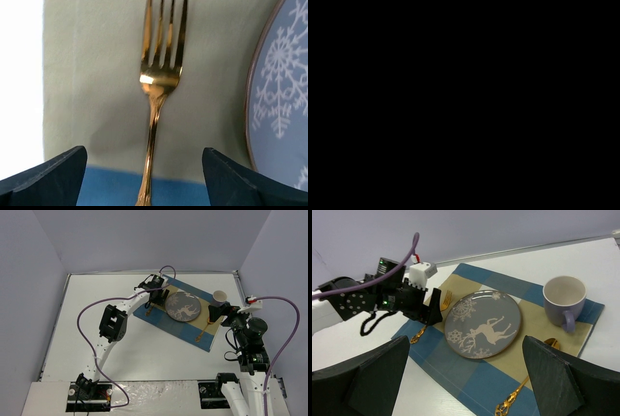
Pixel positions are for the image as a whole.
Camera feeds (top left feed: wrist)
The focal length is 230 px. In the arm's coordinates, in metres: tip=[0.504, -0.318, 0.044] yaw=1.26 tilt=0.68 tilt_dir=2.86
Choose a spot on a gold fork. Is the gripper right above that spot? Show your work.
Gold fork: at (153, 115)
Where the gripper would land: (144, 147)
Offset right in the image ~ 0.006 m
Offset up in the image ~ 0.023 m
Image right, in the arm's axes = (cos(yaw), sin(yaw)) = (cos(1.26), sin(1.26)) = (0.306, 0.952)
Image up, in the arm's axes = (-sin(yaw), cos(yaw)) = (-0.952, 0.306)
Move = offset right * image right + offset up * image up = 0.006 * (0.306, 0.952) + 0.023 * (-0.952, 0.306) = (-0.020, 0.013) m
Goal = tip + move = (0.504, -0.318) + (-0.020, 0.013) = (0.484, -0.305) m
Distance to move = sqrt((-0.020)**2 + 0.013**2) = 0.024 m
Lined up (within 0.02 m)? 0.024 >= 0.02, so no
